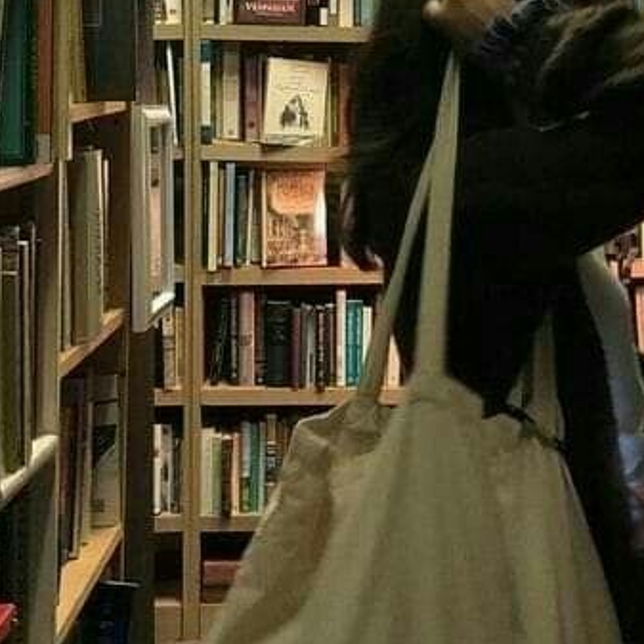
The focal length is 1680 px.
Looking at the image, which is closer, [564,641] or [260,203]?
[564,641]

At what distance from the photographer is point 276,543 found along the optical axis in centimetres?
123

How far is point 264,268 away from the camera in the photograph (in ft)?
13.2

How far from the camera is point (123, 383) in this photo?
231 centimetres

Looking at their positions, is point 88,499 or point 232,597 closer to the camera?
point 232,597

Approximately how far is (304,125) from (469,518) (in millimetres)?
2898

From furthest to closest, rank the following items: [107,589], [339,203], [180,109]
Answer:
[180,109], [107,589], [339,203]

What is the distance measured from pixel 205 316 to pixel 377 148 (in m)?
2.69

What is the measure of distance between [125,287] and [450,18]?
42.6 inches

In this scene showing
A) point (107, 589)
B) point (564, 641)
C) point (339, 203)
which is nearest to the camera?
point (564, 641)

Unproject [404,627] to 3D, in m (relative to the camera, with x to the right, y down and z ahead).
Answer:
(0.06, 0.21, 1.18)

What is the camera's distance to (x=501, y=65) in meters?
1.31

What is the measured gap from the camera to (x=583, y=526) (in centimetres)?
124

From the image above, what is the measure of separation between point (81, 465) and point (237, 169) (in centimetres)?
192

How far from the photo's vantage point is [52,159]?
1.83 meters

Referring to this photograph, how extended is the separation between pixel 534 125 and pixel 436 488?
0.32 metres

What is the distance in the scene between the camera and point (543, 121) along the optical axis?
1.33 m

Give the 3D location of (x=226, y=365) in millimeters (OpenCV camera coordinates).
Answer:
(-230, 106, 4075)

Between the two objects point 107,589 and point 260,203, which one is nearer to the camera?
point 107,589

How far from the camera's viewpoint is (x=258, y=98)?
4.04 m

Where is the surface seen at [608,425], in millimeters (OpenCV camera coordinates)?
(228, 82, 1328)

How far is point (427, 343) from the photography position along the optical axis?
123cm

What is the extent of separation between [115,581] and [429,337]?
3.82 feet
